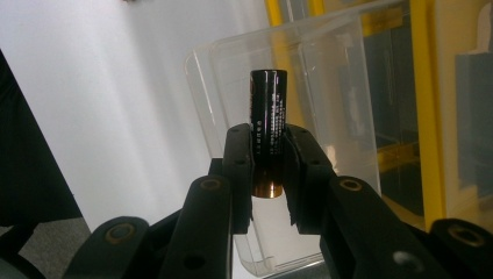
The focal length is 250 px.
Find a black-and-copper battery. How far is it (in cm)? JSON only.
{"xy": [268, 79], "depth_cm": 9.9}
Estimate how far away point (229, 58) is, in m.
0.29
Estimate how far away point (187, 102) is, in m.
0.30
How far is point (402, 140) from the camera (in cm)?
21.8
